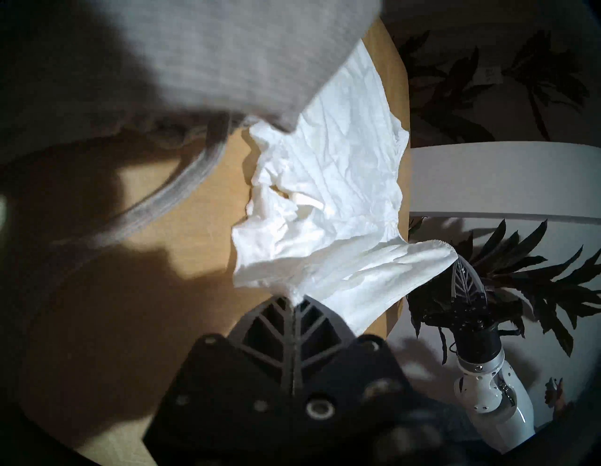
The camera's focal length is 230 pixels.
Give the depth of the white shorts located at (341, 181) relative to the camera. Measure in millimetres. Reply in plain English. Looking through the camera, the white shorts located at (341, 181) is about 208 millimetres away.
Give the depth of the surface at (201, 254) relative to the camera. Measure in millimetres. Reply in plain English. Looking through the camera, the surface at (201, 254) is about 113 millimetres away.
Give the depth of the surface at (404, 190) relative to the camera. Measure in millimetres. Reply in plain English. Looking through the camera, the surface at (404, 190) is about 472 millimetres away.
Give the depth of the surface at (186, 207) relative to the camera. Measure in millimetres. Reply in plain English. Looking through the camera, the surface at (186, 207) is about 105 millimetres away.
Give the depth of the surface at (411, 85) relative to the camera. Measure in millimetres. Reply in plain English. Looking through the camera, the surface at (411, 85) is about 941 millimetres away.
